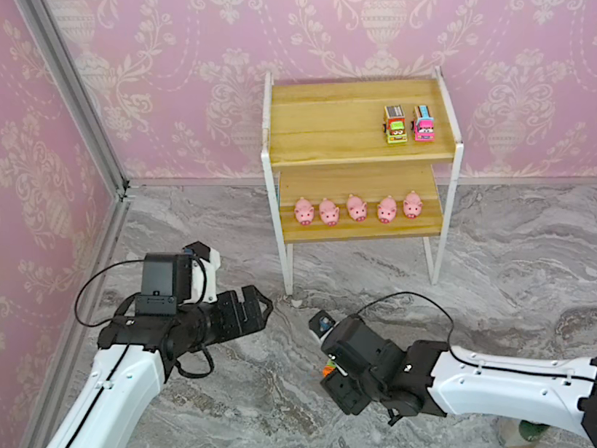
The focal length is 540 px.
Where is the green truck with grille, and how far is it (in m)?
(394, 124), 0.810 m
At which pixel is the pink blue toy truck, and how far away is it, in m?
(423, 127), 0.810 m
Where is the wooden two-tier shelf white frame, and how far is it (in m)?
(355, 156), 0.812 m
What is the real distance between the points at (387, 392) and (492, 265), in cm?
51.7
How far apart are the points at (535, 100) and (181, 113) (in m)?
0.731
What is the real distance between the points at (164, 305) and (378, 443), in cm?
42.6
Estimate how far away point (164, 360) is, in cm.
59.4
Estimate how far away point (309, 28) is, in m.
0.987
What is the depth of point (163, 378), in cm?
59.3
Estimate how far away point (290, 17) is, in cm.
97.1
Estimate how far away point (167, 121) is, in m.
1.147
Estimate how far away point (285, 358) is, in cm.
96.6
